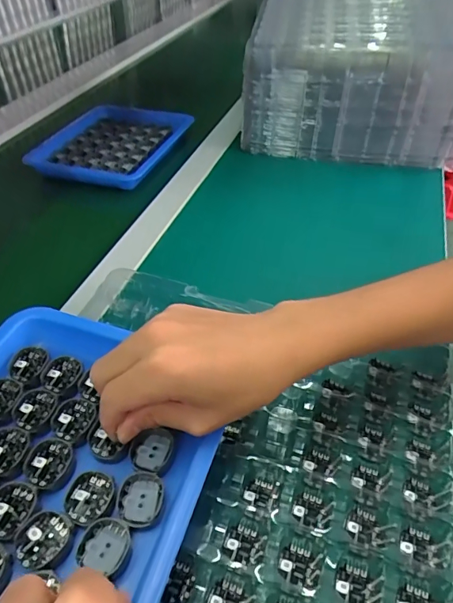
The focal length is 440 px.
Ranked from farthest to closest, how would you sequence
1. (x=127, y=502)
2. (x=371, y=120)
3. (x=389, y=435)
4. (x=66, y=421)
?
1. (x=371, y=120)
2. (x=389, y=435)
3. (x=66, y=421)
4. (x=127, y=502)

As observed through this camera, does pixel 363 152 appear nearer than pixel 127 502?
No

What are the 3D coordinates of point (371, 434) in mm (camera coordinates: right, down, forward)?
(103, 95, 314)

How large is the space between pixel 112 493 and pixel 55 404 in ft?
0.239

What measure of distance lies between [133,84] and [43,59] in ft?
1.320

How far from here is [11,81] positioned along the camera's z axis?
3.931 ft

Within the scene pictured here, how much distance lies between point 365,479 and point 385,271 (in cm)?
57.8

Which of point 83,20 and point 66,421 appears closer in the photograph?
point 66,421

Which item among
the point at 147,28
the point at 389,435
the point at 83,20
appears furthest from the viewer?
the point at 147,28

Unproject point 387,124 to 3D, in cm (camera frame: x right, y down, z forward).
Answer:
(21.4, -23.5, 58.8)

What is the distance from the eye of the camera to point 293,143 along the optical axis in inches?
24.91

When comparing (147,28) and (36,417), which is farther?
(147,28)

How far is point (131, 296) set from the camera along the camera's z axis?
400 mm

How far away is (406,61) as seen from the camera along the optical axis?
55.0 cm

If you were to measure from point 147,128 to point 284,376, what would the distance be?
57.0 centimetres

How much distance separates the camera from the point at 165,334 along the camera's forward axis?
238 mm

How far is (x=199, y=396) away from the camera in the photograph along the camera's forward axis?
232 mm

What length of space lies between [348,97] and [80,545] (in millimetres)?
583

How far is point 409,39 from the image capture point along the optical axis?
56.5cm

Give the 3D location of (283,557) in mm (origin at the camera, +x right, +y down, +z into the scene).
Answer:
(33, 149, 257)

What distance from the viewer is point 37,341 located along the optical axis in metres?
0.322

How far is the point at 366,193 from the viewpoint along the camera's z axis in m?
0.657

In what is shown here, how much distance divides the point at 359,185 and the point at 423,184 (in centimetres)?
9.1
